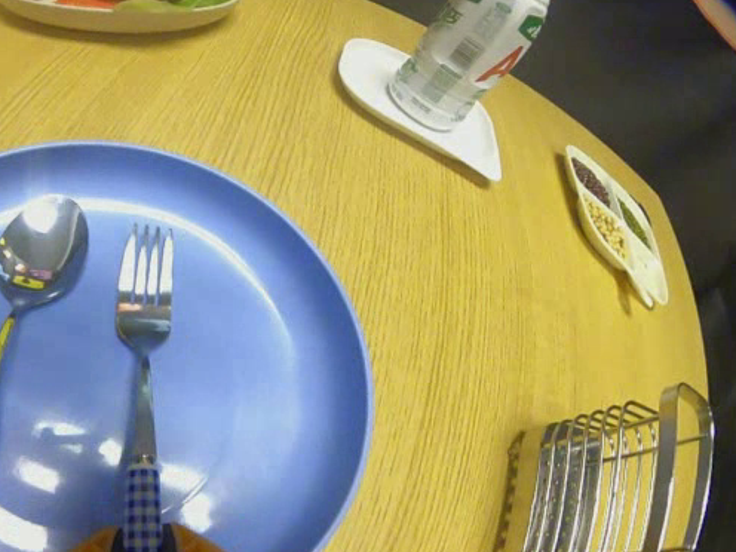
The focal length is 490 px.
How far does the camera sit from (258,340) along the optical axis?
0.624 feet

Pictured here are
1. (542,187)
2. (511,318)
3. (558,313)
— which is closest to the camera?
(511,318)

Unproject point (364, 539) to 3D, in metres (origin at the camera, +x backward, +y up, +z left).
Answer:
(-0.177, -0.121, -0.009)

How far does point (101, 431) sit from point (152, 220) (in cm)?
10.5

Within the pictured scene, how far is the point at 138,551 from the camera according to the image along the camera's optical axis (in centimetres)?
10.1

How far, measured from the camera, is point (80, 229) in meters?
0.164

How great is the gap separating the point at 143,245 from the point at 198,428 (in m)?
0.089

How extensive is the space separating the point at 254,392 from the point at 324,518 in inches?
2.44

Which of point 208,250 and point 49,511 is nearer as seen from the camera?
point 49,511

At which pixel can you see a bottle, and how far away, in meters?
(471, 39), 0.294 meters

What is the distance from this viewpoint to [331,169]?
28.4cm

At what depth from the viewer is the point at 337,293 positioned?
198 millimetres

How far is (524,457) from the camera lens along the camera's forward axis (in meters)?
0.240

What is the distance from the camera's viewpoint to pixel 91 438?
0.137 meters

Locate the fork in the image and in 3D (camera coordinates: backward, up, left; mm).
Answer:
(144,382), at (-154, -43, 78)

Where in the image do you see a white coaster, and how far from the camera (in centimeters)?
[465,141], 37.8 centimeters

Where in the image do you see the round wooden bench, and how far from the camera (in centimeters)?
[465, 294], 28.3 centimeters

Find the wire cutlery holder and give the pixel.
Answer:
(606, 491)

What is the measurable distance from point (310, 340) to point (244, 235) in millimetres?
59

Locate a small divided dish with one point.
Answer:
[615, 223]

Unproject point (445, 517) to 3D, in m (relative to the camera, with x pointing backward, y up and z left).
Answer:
(-0.203, -0.122, -0.048)

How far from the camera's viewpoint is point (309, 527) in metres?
0.145

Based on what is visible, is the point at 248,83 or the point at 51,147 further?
the point at 248,83
